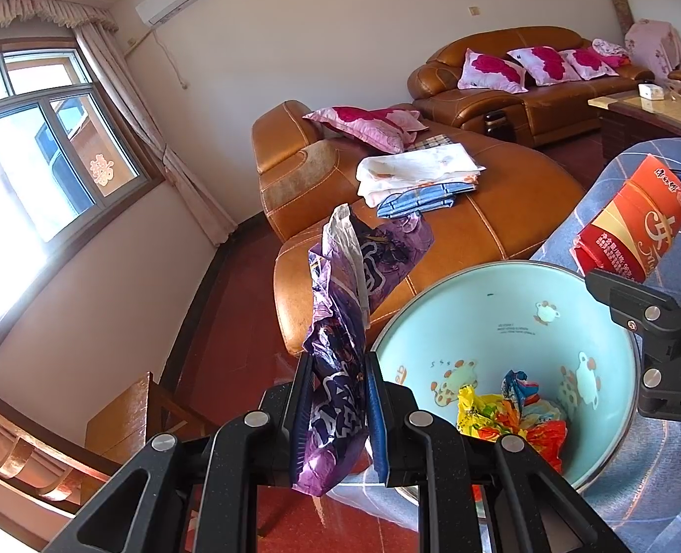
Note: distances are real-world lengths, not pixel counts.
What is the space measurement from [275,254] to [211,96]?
1.434m

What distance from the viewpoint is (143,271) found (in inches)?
58.65

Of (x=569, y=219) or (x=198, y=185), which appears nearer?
(x=569, y=219)

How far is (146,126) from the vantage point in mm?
1734

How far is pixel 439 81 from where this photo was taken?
1.780 metres

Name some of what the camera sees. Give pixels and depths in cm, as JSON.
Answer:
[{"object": "crumpled purple wrapper", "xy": [345, 308], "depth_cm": 12.3}, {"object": "wooden chair", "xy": [128, 421], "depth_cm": 58.0}, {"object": "light blue trash bin", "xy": [509, 308], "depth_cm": 27.6}]

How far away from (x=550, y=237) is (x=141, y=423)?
35.28 inches

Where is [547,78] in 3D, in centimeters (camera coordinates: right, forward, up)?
(147.1, 144.7, 142.8)

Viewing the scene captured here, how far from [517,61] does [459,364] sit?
8.168ft

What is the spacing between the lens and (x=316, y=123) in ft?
4.132

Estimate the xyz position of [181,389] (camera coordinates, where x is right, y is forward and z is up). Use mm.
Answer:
(-828, 1360, -585)

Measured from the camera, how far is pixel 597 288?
102 mm

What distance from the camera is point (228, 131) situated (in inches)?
84.98

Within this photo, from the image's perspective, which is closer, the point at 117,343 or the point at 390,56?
the point at 117,343

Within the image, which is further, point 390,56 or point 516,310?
point 390,56

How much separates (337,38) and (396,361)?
252.8 cm

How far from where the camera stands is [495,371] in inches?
13.00

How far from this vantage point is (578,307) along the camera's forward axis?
20.6 cm
